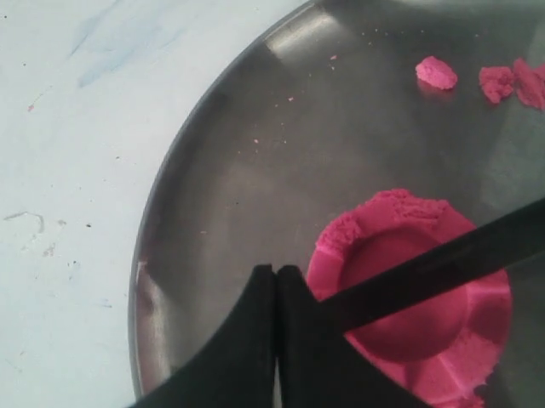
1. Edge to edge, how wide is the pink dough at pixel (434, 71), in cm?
Something like 1.1 cm.
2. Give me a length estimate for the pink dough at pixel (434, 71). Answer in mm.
Roughly 17 mm at its longest.
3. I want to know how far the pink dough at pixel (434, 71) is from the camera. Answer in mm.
Maybe 172 mm.
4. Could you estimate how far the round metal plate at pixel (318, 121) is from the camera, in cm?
Estimated at 18.8 cm.
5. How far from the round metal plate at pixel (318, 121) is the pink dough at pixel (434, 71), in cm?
Just about 5.1 cm.
